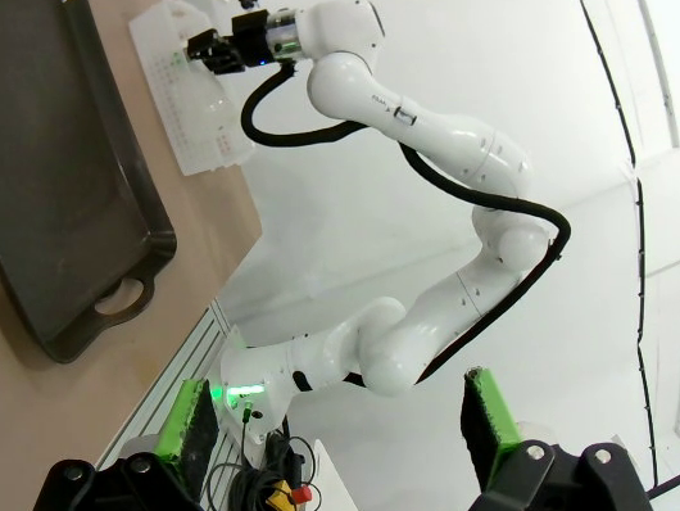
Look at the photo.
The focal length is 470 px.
Question: Which sits closer to the camera, the point at [107, 40] or the point at [31, 117], in this frame?
[a] the point at [107, 40]
[b] the point at [31, 117]
Answer: [b] the point at [31, 117]

Question: Check which of the point at [341, 216] and the point at [4, 415] is farther from the camera.
[a] the point at [341, 216]
[b] the point at [4, 415]
Answer: [a] the point at [341, 216]

Question: What is the distance between the camera and the point at [245, 294]?
[a] 13.1 ft
[b] 6.3 ft
[c] 27.3 ft
Answer: [b] 6.3 ft

Question: How far is the point at [245, 294] away from the point at [303, 207]?
[a] 1.5 ft
[b] 0.9 ft
Answer: [a] 1.5 ft

Question: Estimate the camera's range to the point at [303, 207].
[a] 5.8 ft
[b] 12.4 ft
Answer: [a] 5.8 ft

Question: Need depth of the point at [556, 285] from the camera.
[a] 3.5 ft
[b] 5.7 ft
Answer: [b] 5.7 ft

